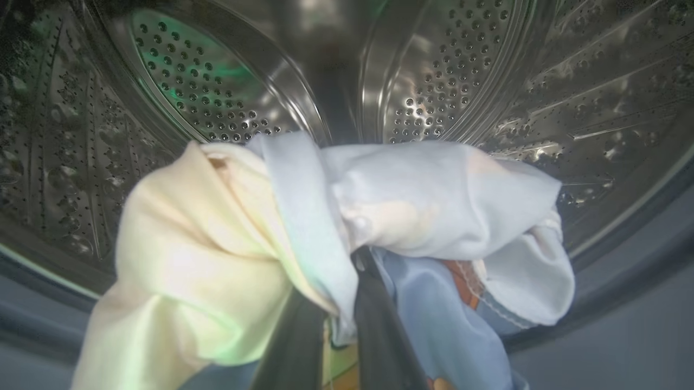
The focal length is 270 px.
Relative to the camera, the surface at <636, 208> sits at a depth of 0.216 metres.
